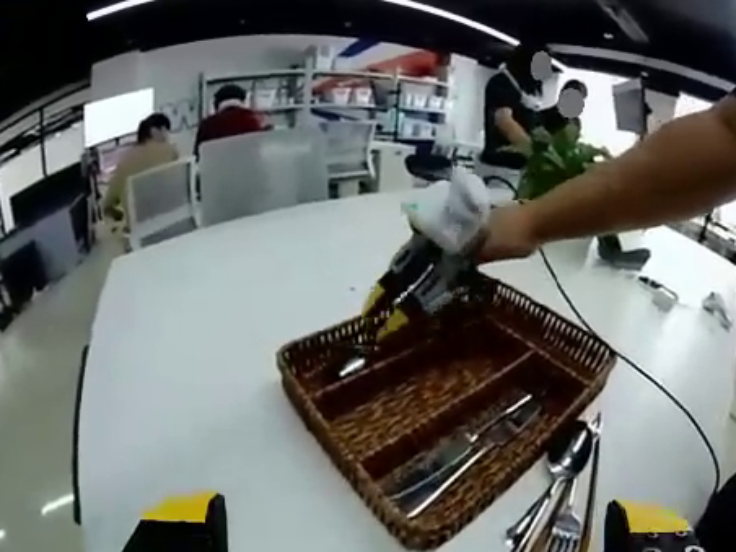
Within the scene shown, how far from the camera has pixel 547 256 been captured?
2.444ft

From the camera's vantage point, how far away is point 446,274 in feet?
1.214

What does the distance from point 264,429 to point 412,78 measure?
217.91 inches

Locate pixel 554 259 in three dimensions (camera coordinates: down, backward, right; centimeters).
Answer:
(-5.2, -73.1, 43.7)

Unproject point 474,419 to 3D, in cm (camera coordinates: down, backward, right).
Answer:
(14.8, -32.2, 11.0)

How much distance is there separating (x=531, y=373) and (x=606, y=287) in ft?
1.396

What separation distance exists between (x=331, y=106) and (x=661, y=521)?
16.326 feet

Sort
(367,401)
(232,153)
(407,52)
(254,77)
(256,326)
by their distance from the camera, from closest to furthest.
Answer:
(367,401) < (256,326) < (232,153) < (254,77) < (407,52)

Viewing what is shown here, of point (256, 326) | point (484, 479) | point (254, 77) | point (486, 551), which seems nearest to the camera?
point (486, 551)

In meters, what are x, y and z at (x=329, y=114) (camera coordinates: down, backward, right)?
(-2.237, -4.369, -0.585)

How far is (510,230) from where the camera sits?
13.18 inches

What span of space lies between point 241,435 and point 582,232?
411 mm

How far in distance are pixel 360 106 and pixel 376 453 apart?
195.35 inches

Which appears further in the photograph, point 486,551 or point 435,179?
point 435,179

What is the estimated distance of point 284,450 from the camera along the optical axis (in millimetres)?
304

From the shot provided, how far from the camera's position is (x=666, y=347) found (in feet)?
1.409

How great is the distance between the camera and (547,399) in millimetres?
338

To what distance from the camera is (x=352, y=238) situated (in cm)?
79.7

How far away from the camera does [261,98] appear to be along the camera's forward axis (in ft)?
12.996

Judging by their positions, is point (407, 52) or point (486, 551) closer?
point (486, 551)

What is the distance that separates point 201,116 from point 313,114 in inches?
59.67

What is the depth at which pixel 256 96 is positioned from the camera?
3.931 m

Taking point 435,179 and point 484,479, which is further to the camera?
point 435,179
